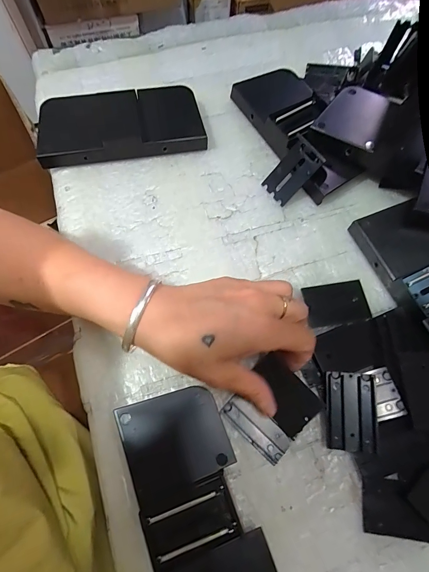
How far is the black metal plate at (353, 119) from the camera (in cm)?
31.8
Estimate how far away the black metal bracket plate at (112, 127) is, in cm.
33.8
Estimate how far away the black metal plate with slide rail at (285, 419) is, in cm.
25.0
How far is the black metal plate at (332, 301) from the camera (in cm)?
28.3
